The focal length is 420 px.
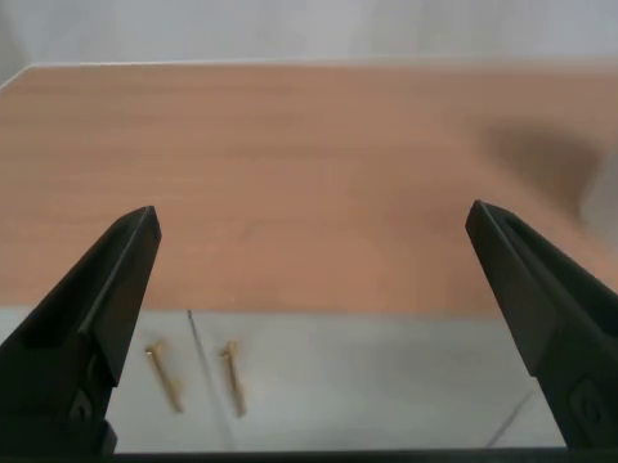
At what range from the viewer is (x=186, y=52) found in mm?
821

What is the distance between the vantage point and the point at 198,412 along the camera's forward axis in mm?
578

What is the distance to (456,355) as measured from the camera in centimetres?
46.7

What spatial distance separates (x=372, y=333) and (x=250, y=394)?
20.6cm

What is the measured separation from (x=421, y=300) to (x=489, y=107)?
44.5cm

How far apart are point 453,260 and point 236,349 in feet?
0.80

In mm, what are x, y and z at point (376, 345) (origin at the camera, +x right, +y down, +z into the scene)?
(72, 121, 446)

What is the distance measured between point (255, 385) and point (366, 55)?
662mm

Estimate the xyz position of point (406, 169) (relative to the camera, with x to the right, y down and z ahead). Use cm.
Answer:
(12.6, -8.1, 54.7)

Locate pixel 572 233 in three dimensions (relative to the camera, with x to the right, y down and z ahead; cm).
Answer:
(28.3, 0.2, 45.9)

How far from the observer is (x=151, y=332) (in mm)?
417

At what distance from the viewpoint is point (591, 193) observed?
43.9 cm

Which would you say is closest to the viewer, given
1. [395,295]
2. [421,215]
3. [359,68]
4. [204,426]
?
[395,295]

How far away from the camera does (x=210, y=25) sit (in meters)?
0.79

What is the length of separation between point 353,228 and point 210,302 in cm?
17.5

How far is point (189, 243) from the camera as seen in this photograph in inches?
17.10

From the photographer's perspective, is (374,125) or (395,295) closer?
(395,295)

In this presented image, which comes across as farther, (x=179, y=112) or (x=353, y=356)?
(x=179, y=112)

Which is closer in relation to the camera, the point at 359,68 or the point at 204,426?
the point at 204,426

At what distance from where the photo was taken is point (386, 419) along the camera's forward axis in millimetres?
608

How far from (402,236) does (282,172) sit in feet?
0.58

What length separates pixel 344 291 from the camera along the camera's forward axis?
39.2cm

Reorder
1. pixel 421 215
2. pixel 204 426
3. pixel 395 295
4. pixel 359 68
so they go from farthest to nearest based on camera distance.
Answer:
pixel 359 68, pixel 204 426, pixel 421 215, pixel 395 295
